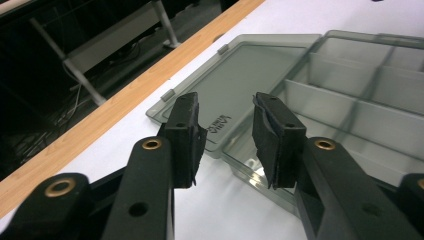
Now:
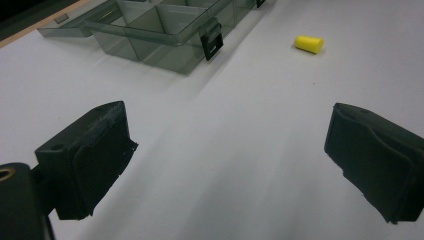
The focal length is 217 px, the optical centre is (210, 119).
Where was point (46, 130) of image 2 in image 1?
out of view
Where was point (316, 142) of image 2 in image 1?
out of view
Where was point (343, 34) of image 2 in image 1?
out of view
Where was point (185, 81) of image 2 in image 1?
out of view
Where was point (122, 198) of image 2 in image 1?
out of view
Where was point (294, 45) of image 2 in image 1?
out of view
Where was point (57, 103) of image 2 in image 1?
out of view
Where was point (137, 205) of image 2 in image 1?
out of view
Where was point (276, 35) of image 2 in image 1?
out of view
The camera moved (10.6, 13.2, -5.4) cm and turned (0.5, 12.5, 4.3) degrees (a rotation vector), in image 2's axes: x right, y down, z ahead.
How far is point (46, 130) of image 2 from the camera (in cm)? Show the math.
In image 1: out of view, so can't triangulate
Depth by eye ≈ 18.3 cm
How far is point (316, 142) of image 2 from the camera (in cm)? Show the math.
In image 1: out of view, so can't triangulate
Depth by eye ≈ 13.9 cm
